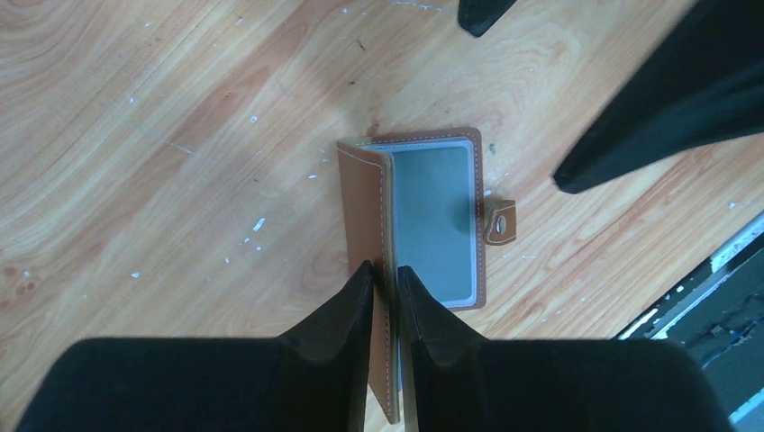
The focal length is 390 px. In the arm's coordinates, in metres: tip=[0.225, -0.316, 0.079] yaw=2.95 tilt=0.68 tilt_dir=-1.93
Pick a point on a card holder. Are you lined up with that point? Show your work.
Card holder: pixel (422, 224)
Spot straight below the gripper: (371, 228)
Error right in the picture ~ 0.028 m
Error up in the picture ~ 0.003 m
Picture right, in the arm's axes = (cos(yaw), sin(yaw)) = (cos(2.95), sin(2.95)) = (-0.982, 0.190)
Picture up, in the arm's axes = (-sin(yaw), cos(yaw)) = (-0.190, -0.982)
Move = error right * picture right + error up * picture up = 0.028 * (-0.982, 0.190) + 0.003 * (-0.190, -0.982) = (-0.028, 0.002) m
Target = tip + move = (0.225, -0.316) + (-0.028, 0.002) = (0.197, -0.314) m
Distance to move = sqrt((-0.028)**2 + 0.002**2) = 0.028 m
Lined up (within 0.02 m)? 0.028 >= 0.02, so no
